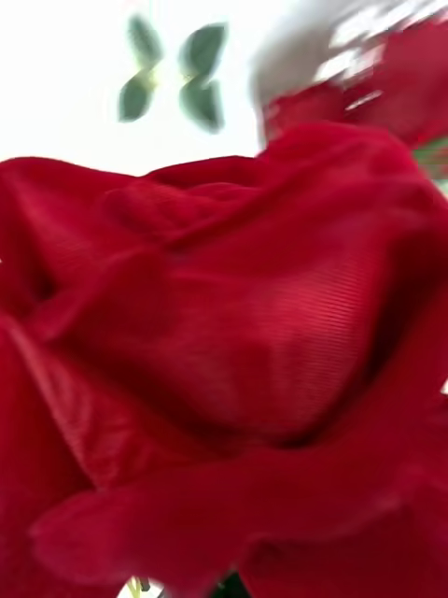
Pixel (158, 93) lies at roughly 313 mm from the camera.
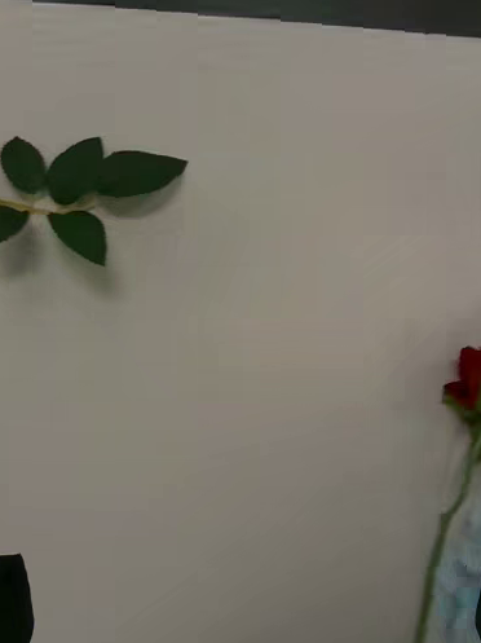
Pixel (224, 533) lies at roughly 329 mm from the camera.
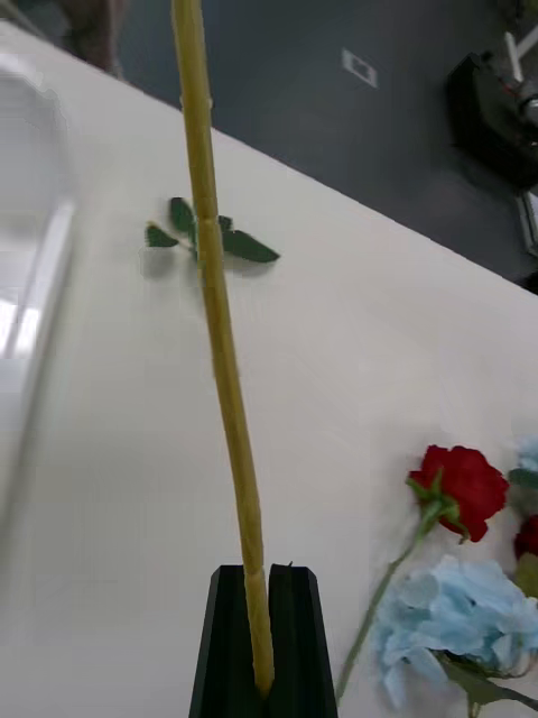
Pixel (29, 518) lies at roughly 287 mm from the camera.
